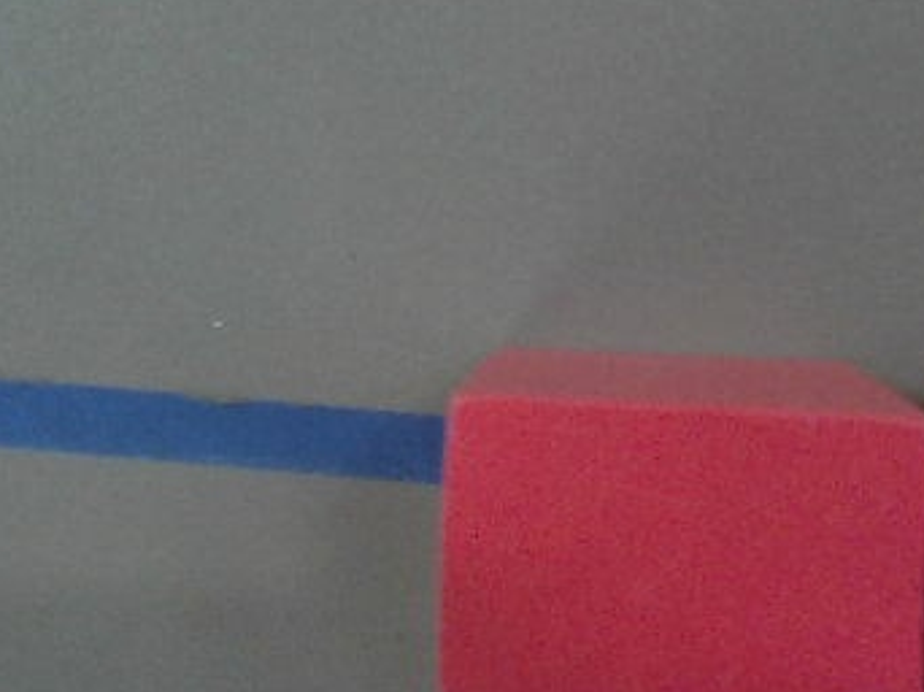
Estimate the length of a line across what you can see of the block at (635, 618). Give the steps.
True span ~ 5.0 cm
Edge pixels: (441, 612), (921, 629)
Span in pixels = sqrt((921 - 441)**2 + (629 - 612)**2) = 480 px
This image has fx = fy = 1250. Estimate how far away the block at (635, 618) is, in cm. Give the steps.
Depth = focal length * true span / span in pixels = 1250 * 5.0 / 480 = 13.0 cm
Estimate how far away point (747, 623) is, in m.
0.130
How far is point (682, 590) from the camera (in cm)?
13.0
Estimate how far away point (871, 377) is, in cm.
17.8
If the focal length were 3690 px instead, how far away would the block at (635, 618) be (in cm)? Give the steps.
Depth = focal length * true span / span in pixels = 3690 * 5.0 / 480 = 38.4 cm
